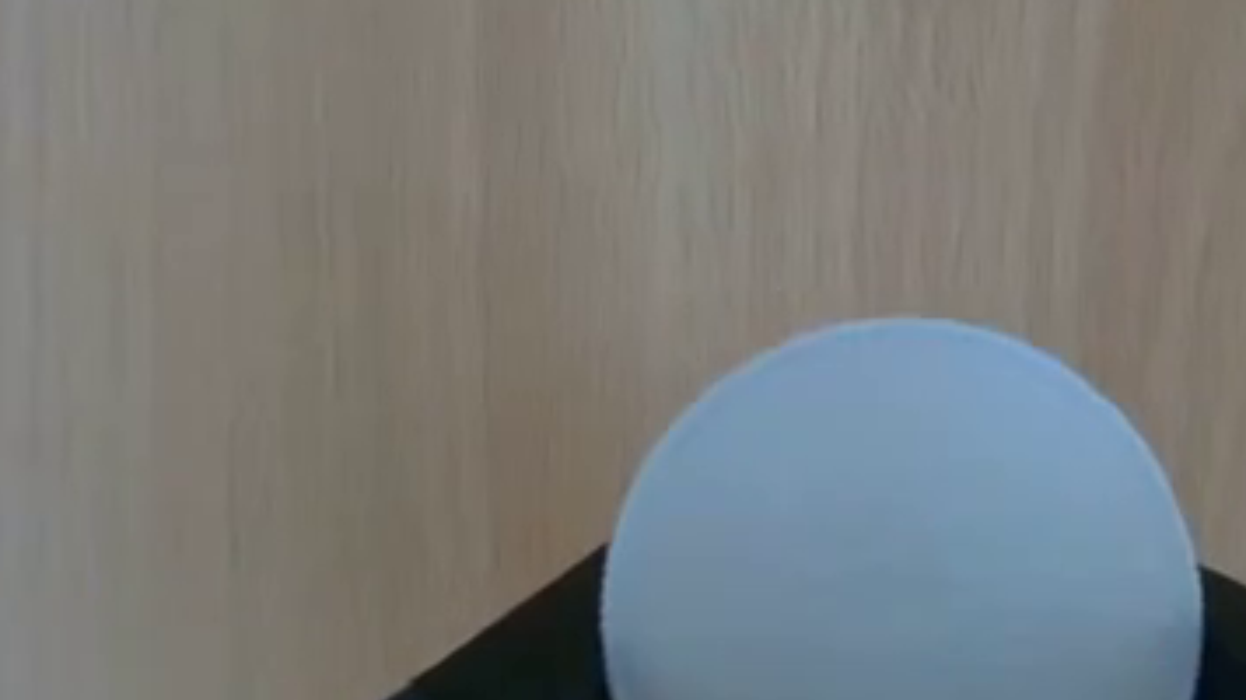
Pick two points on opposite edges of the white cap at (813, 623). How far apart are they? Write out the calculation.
Physical span ≈ 4.5 cm
Endpoints: (603, 623), (1198, 623)
Span in pixels = 1198 - 603 = 595 px
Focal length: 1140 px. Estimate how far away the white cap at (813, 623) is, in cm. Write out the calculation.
Depth = focal length · physical span / span in pixels = 1140 · 4.5 / 595 = 8.6 cm
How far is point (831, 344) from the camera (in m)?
0.090
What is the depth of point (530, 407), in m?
0.150
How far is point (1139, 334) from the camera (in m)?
0.153
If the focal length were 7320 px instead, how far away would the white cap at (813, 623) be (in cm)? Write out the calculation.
Depth = focal length · physical span / span in pixels = 7320 · 4.5 / 595 = 55.4 cm
